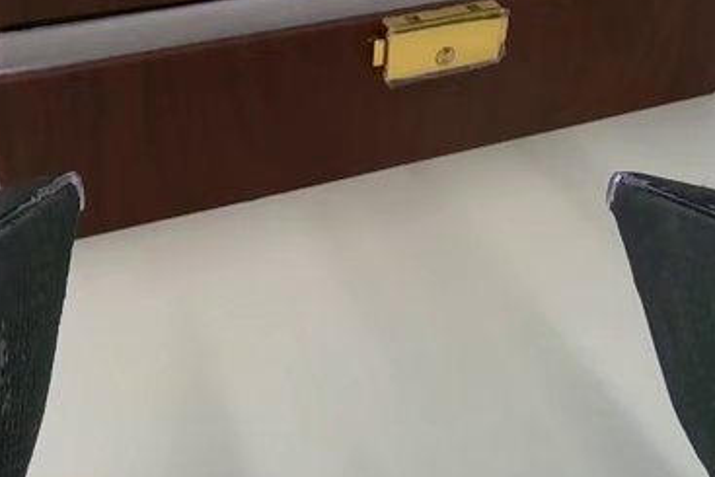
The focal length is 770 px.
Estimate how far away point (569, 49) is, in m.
0.220
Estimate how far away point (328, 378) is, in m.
0.164
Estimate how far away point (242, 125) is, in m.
0.194
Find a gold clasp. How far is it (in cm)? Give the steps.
Pixel: (439, 41)
Endpoints: (373, 55), (507, 30)
Span in the image = √((507 - 373)² + (55 - 30)²) = 136 px
True span ≈ 3.7 cm
Depth = focal length × true span / span in the image = 770 × 3.7 / 136 = 20.9 cm
